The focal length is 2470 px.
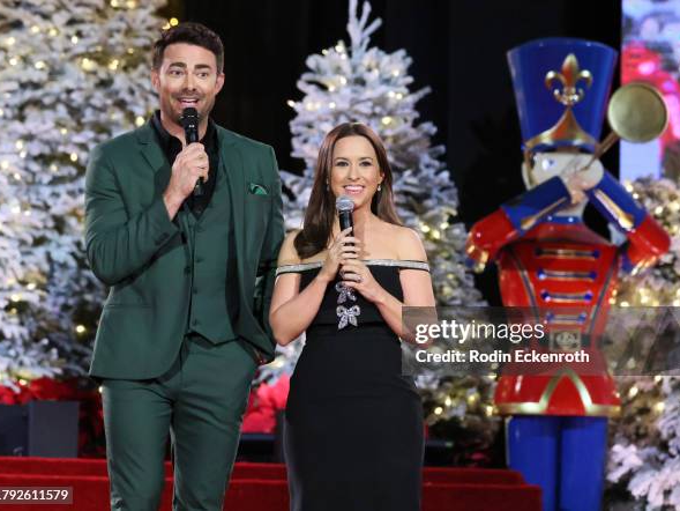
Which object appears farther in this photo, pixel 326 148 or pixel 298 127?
pixel 298 127

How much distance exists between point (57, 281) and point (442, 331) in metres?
8.97

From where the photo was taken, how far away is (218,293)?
249 inches

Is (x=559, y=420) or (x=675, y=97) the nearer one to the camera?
(x=559, y=420)

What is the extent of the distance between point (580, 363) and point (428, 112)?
28.4 ft

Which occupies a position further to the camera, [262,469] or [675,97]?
[675,97]

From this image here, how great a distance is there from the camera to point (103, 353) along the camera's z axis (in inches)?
243

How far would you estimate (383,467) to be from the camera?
6.23 meters

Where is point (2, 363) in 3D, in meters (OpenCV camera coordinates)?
(-1.91, 0.61, 14.01)

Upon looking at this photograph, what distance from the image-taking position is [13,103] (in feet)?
49.4

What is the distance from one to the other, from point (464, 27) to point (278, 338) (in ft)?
33.7

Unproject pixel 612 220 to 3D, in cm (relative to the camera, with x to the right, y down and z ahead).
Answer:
(134, -17, 1220)

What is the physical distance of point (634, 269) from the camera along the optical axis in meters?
12.6

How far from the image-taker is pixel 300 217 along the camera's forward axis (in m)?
14.2

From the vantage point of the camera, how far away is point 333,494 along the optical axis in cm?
625

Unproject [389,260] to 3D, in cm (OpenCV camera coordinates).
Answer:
(13, 1, 658)

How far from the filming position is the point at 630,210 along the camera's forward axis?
39.8 ft

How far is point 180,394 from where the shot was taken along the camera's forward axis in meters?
6.11

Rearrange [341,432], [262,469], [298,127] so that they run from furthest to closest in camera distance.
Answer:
1. [298,127]
2. [262,469]
3. [341,432]

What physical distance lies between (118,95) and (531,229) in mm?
4023

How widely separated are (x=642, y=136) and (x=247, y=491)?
2.66 metres

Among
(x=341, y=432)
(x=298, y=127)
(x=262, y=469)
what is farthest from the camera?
(x=298, y=127)

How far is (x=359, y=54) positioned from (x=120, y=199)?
838 cm
